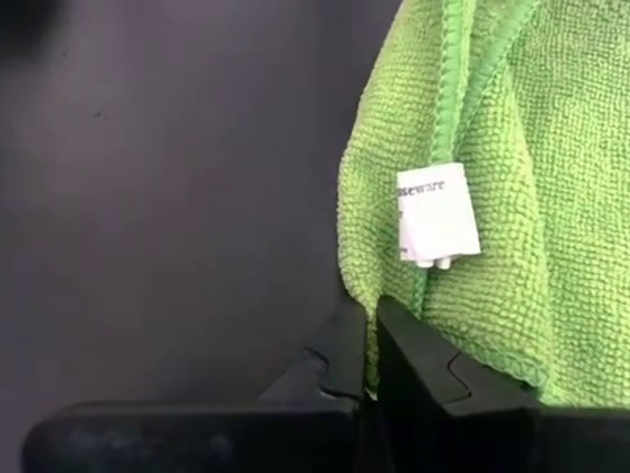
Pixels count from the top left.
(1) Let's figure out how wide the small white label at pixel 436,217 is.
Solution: 1.8 cm
